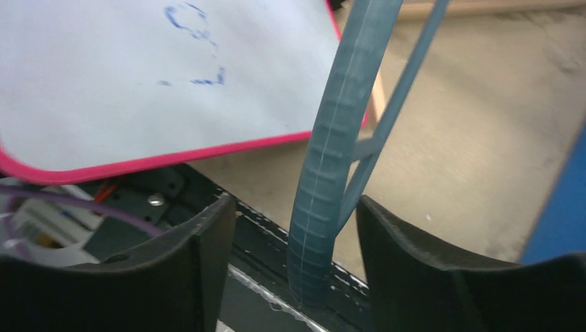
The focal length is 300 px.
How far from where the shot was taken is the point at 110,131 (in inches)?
5.92

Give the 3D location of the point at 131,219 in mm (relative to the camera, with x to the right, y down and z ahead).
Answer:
(-167, 48, 298)

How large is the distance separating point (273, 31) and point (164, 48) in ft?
0.34

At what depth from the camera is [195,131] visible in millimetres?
184

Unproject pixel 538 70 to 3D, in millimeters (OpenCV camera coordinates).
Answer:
(296, -124, 366)

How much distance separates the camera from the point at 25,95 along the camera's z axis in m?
0.13

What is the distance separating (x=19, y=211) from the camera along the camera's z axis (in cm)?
29.5

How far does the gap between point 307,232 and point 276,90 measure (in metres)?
0.17

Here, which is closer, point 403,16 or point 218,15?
point 218,15

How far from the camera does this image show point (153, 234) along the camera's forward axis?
0.30 m

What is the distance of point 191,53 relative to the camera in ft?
0.64

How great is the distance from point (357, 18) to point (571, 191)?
13.84 inches

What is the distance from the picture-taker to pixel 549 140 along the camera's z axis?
1.157 ft

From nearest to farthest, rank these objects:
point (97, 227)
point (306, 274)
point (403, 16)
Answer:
1. point (306, 274)
2. point (97, 227)
3. point (403, 16)

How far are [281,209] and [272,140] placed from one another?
118mm

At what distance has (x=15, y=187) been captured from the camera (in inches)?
11.48

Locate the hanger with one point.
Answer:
(332, 153)

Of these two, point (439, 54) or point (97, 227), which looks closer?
point (97, 227)
